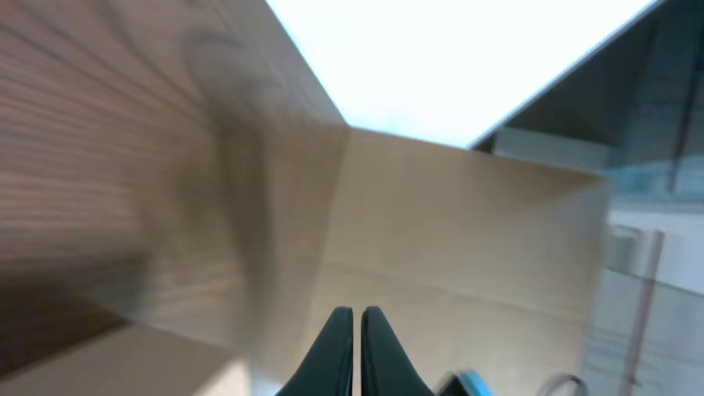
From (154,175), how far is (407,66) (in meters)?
0.433

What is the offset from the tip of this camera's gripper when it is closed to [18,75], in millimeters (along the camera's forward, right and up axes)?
(76, -161, 93)

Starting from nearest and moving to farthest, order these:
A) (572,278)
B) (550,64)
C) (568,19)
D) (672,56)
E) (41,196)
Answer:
(41,196) < (568,19) < (550,64) < (572,278) < (672,56)

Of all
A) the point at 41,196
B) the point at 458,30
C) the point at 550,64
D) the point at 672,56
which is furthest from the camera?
the point at 672,56

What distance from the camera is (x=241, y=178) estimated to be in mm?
440

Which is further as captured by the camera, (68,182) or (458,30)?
(458,30)

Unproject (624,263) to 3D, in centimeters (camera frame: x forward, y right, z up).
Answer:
(290.3, 221.5, -53.2)

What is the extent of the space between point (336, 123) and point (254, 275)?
456 mm

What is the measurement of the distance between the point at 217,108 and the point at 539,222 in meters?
0.951

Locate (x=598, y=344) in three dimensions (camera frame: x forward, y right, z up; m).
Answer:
(2.888, 1.997, -1.195)

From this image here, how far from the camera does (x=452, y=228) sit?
1026mm

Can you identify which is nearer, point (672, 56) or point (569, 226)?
point (569, 226)

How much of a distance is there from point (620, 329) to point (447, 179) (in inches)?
112.92

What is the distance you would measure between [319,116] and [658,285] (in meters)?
3.416

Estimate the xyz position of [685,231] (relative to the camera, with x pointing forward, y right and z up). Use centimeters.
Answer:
(263.6, 247.0, -24.5)

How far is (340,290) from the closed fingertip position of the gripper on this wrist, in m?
0.968

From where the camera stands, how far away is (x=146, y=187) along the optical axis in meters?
0.278

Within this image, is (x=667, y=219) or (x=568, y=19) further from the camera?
(x=667, y=219)

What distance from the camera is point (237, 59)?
14.30 inches

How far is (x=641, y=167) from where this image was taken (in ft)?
7.187

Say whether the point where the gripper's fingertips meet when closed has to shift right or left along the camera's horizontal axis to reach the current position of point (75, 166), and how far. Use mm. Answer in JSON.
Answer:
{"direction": "left", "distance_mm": 166}

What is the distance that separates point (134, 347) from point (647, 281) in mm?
3671

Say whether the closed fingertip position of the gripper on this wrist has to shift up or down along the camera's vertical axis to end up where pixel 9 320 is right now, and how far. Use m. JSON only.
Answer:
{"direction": "down", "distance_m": 0.033}

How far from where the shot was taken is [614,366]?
286.0 centimetres

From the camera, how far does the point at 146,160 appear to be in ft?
0.883

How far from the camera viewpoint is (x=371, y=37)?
495 millimetres

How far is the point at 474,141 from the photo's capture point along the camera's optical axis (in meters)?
0.995
